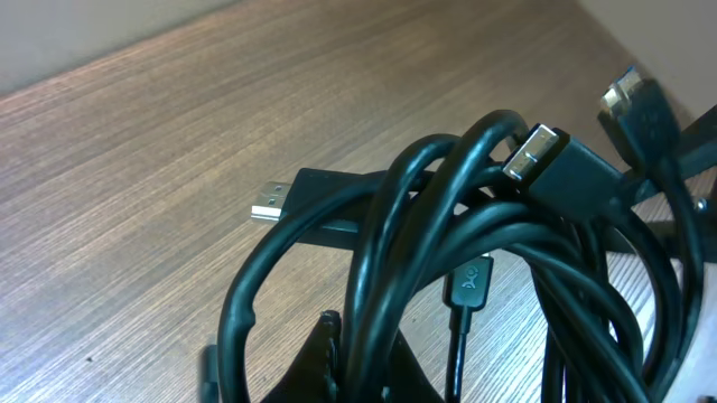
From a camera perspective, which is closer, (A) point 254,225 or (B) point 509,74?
(A) point 254,225

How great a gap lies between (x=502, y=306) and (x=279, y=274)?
0.246 metres

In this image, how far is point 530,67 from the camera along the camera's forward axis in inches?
21.55

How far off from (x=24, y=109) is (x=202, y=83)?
0.161m

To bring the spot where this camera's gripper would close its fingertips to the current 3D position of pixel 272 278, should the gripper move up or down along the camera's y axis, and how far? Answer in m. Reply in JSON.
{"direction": "down", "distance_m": 0.039}

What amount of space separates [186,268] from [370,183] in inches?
11.37

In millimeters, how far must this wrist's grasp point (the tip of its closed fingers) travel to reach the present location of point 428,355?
301

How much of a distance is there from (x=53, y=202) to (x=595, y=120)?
2.241 feet

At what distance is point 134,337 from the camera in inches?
11.93

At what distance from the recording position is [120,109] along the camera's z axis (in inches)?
14.29

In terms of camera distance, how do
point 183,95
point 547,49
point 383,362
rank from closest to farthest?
1. point 383,362
2. point 183,95
3. point 547,49

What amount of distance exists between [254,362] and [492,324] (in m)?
0.247

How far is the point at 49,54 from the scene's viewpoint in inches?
13.48

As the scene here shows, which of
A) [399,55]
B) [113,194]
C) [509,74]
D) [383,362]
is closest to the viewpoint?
[383,362]

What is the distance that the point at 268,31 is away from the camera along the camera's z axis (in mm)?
442

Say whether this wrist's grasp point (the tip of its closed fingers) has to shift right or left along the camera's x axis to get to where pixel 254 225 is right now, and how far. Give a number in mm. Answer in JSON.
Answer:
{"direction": "left", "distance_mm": 103}

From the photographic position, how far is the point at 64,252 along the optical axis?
310 mm

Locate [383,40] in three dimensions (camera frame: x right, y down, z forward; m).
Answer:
(0.033, -0.218, 0.487)

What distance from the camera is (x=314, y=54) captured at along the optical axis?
449 millimetres

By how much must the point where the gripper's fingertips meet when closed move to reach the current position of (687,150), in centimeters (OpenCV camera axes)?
(10.2, -5.0, 1.5)

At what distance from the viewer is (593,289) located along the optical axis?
10.0cm

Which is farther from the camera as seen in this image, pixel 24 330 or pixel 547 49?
pixel 547 49

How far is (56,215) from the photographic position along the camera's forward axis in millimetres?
317

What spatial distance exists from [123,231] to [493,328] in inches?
14.99

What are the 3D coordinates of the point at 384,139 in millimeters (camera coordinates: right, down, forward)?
(30, -76, 435)

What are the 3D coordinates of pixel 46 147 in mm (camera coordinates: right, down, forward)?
(-291, -52, 334)
